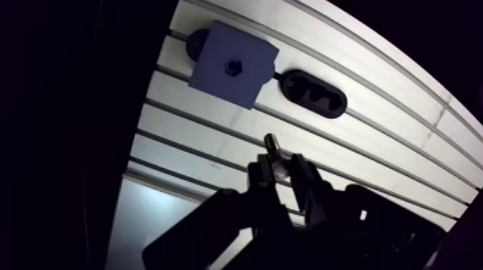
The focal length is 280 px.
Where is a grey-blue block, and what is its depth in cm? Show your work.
Location: (233, 67)
Edge pixels: (201, 52), (269, 79)
Size in pixels = √((269 − 201)² + (79 − 52)²) = 73 px
True size ≈ 7.7 cm
Depth = focal length × true size ÷ size in pixels = 280 × 7.7 ÷ 73 = 29.5 cm
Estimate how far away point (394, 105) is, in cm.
38.3
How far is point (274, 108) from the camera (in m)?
0.381
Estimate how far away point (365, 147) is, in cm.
41.5
